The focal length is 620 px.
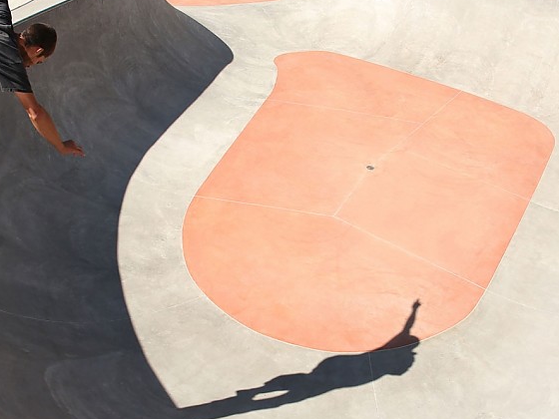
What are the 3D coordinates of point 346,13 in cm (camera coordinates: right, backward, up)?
(196, -1849, 564)

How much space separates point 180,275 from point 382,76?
885 cm

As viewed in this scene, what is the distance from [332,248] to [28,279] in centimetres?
449

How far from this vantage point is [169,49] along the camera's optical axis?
14607 mm

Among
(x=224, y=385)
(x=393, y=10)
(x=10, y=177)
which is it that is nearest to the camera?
(x=224, y=385)

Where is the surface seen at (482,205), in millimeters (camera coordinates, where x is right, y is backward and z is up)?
(3659, -11160, 64)

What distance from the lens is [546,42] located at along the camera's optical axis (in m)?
15.5

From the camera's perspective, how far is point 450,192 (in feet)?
37.6

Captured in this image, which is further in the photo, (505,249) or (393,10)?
(393,10)

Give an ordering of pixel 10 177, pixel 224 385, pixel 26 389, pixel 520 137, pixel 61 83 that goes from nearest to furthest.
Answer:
pixel 26 389 < pixel 224 385 < pixel 10 177 < pixel 61 83 < pixel 520 137

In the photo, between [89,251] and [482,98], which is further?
[482,98]

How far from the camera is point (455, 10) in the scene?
17000 mm

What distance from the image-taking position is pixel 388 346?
8085 millimetres

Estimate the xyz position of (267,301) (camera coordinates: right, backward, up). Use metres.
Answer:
(-0.18, -8.77, -1.33)

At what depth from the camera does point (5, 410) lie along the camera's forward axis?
5553 millimetres

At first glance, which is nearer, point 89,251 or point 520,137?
point 89,251

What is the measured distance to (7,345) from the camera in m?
6.68

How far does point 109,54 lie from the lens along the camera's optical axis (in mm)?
12670

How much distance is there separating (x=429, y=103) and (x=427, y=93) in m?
0.56

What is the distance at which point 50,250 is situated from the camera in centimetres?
882

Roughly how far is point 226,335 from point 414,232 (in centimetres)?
389

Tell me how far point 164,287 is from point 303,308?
2046mm

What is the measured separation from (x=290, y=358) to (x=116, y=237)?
11.6ft
